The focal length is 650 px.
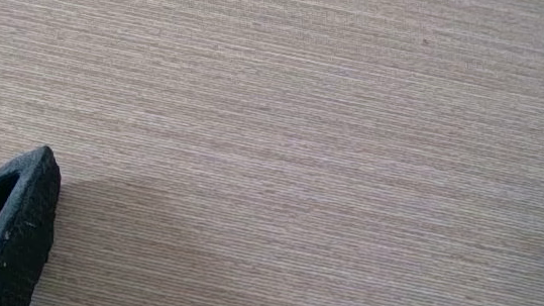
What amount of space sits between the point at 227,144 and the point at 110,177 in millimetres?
26

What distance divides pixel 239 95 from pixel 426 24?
0.053 meters

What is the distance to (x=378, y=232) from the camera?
5.24 inches

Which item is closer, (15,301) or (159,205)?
(15,301)

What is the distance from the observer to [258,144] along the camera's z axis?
5.61 inches

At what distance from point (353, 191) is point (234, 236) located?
0.028 metres

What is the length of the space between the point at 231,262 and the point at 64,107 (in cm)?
5.2

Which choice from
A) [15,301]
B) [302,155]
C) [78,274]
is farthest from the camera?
[302,155]

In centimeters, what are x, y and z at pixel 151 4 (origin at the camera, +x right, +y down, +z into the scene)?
(-3.0, -3.6, 16.3)

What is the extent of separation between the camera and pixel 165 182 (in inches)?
5.31

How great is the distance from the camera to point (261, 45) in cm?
15.9

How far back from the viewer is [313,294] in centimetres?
12.4

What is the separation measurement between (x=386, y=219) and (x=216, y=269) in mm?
37

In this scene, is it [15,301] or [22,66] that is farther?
[22,66]

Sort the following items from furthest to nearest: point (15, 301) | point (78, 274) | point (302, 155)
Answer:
point (302, 155)
point (78, 274)
point (15, 301)

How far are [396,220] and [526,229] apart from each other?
28mm

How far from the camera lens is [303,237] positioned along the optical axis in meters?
0.131

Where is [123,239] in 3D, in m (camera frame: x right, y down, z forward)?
(-0.029, 0.017, 0.127)

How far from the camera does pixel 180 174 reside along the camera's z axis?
13.7 cm

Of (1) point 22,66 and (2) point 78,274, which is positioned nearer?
(2) point 78,274

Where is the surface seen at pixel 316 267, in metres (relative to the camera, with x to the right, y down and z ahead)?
(0.009, 0.023, 0.128)

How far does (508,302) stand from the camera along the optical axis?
127mm

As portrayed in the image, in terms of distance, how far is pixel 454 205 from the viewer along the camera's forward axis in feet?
0.455
